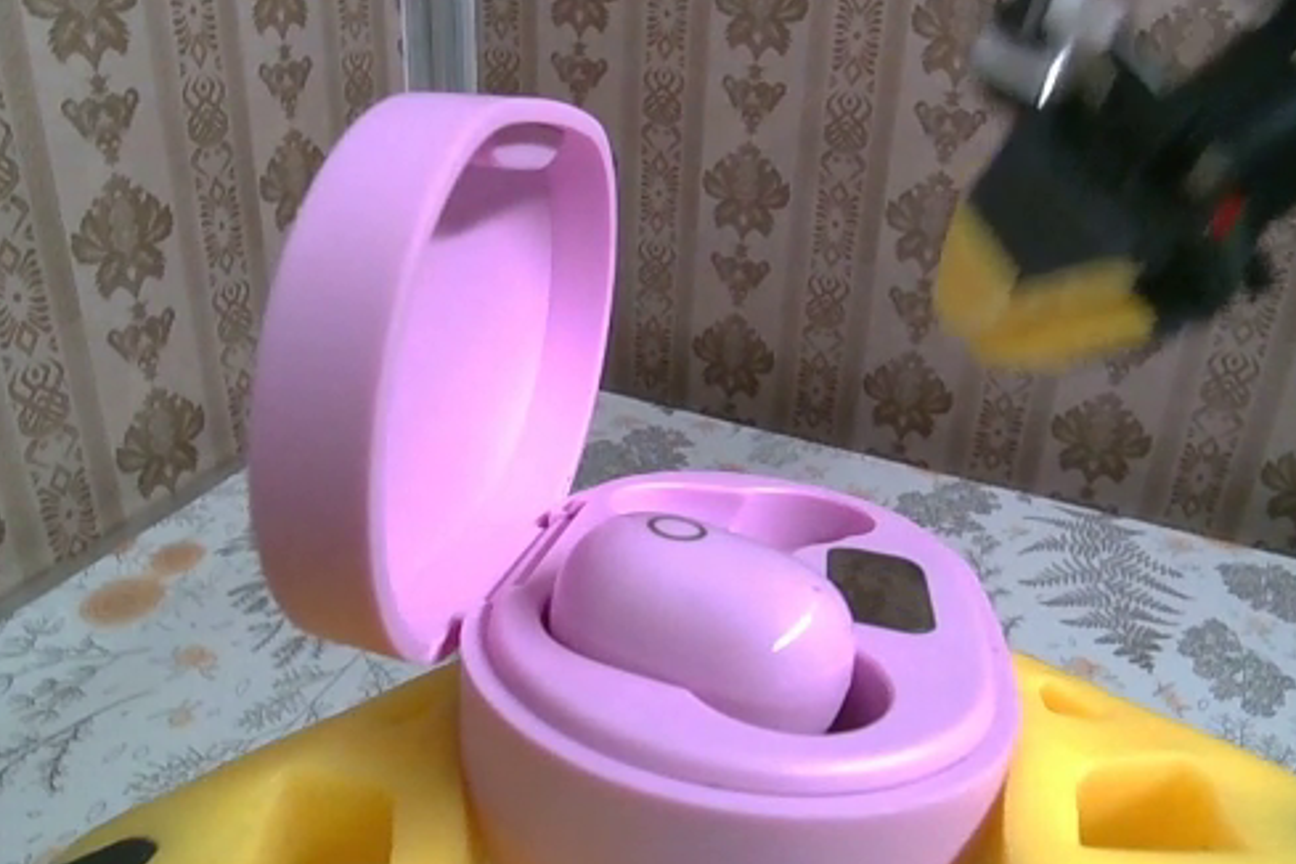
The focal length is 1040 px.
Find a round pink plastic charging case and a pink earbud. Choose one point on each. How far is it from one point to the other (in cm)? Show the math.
Round pink plastic charging case: pixel (685, 838), depth: about 6.0 cm
Pink earbud: pixel (671, 600), depth: about 6.8 cm
Offset across the image: about 1.2 cm
Depth offset = 6.8 - 6.0 = 0.8 cm
Straight-line distance = sqrt(offset across the image^2 + depth offset^2) = sqrt(1.2^2 + 0.8^2) = 1.4 cm
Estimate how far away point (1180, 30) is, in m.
0.629
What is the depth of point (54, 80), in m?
0.540
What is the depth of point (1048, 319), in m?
0.342
